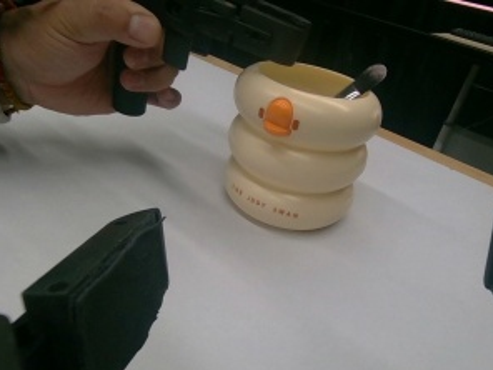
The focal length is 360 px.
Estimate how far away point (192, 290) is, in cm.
20.0
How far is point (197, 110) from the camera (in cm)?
41.8
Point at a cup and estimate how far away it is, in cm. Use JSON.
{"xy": [302, 130], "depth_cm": 21.4}
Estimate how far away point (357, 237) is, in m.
0.28
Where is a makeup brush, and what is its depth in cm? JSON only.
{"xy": [370, 79], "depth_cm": 25.1}
